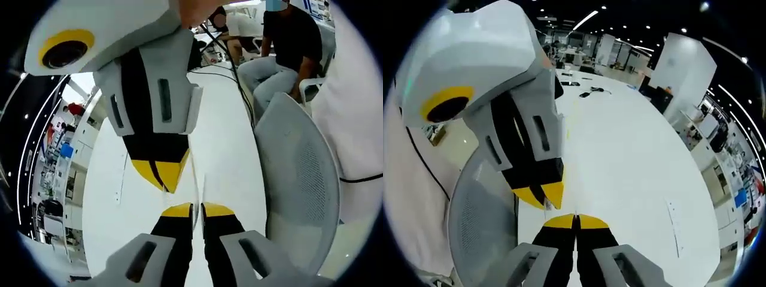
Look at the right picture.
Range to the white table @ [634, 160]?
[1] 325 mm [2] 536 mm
[2]
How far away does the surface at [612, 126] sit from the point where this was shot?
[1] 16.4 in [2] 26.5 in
[2]
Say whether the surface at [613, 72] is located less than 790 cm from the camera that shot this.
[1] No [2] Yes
[2]
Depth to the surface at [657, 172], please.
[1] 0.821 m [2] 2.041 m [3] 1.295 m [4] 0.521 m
[4]
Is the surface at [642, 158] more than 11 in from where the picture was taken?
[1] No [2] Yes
[2]
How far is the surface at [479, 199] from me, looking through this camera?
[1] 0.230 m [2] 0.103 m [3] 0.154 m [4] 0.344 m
[1]
